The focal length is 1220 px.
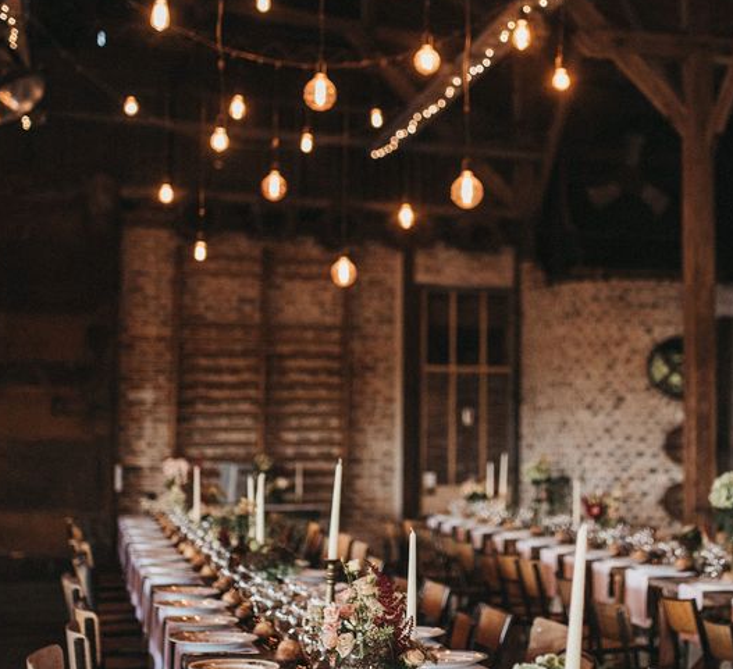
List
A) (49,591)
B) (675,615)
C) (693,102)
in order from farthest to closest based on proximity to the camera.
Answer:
1. (49,591)
2. (693,102)
3. (675,615)

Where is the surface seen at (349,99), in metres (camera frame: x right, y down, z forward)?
(-0.20, -2.89, 15.08)

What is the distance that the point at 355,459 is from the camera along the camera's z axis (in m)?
14.8

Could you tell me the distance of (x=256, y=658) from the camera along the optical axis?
5.03 metres

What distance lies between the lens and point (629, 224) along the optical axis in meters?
14.4

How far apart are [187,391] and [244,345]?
2.80ft

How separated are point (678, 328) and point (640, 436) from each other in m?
1.36

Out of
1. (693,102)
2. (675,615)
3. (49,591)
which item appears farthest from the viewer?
(49,591)

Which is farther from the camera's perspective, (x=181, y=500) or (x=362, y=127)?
(x=362, y=127)

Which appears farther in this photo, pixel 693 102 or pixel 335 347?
pixel 335 347

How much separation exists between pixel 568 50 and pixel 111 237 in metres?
5.51

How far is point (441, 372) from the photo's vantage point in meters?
15.1

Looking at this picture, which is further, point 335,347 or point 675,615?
point 335,347

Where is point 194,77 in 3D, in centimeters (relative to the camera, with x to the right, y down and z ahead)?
(-203, -303, 1455)

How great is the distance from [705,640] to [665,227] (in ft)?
29.6

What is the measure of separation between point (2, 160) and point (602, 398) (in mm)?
7423

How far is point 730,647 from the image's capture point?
579 centimetres

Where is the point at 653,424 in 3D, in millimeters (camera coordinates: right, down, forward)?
(3423, 1081, 14476)

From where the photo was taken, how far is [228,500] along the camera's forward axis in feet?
43.1

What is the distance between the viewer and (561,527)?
35.7 feet

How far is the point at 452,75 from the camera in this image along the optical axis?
454 inches

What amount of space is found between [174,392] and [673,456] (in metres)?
5.94

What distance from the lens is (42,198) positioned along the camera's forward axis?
1391 centimetres
